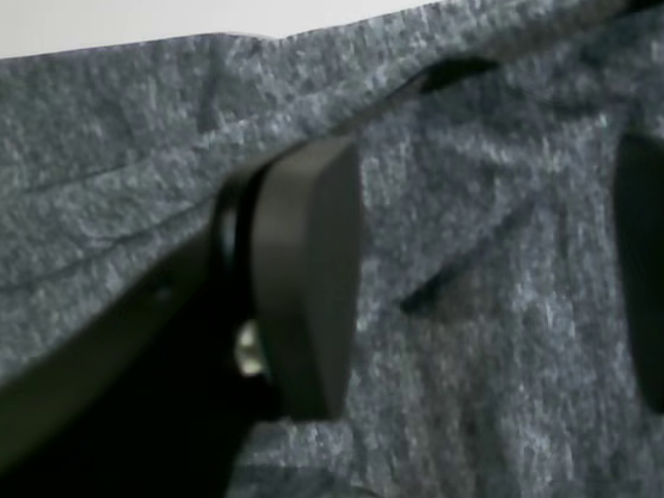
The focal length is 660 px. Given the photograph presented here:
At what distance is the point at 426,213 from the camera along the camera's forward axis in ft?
0.60

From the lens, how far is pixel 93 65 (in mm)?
227

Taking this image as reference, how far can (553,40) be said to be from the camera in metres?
0.17

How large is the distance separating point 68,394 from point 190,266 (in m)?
0.03

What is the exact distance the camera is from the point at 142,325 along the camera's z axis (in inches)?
3.11

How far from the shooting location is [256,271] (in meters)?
0.09

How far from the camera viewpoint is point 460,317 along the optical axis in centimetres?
19.0

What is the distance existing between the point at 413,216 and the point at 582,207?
4.8cm

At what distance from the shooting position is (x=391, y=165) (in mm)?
185

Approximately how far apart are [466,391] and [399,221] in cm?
5.8

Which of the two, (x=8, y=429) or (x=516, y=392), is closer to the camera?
(x=8, y=429)

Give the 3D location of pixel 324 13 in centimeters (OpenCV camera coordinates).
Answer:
(-0.2, -7.6, 21.4)

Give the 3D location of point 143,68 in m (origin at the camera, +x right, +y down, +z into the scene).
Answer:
(-0.057, -0.057, 0.222)

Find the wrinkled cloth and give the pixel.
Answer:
[10,177]

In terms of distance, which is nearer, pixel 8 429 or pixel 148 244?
pixel 8 429

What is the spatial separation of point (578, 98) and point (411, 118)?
47 millimetres

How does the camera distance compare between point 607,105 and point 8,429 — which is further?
point 607,105

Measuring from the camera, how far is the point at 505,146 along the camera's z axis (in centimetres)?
17.6
